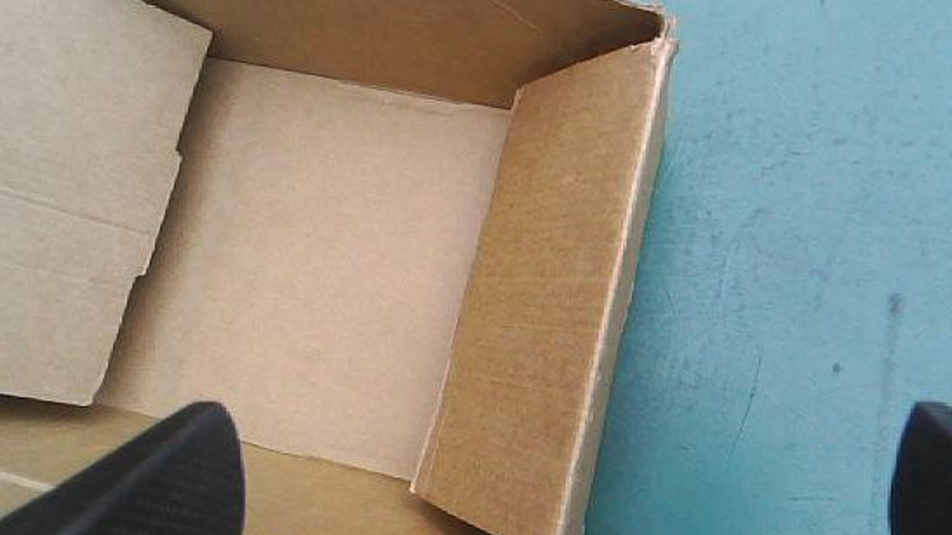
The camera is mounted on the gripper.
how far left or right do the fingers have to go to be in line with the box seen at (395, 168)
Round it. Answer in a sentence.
Seen from the wrist camera, the box seen at (395, 168) is offset from the fingertips by 0.08 m to the left.

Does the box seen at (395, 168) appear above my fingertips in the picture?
Yes.

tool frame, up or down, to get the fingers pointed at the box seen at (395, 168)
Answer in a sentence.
In the tool frame, pointing straight at the box seen at (395, 168) requires the gripper to move down.

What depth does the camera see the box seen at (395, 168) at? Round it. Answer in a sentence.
The box seen at (395, 168) sits 0.41 m from the camera.

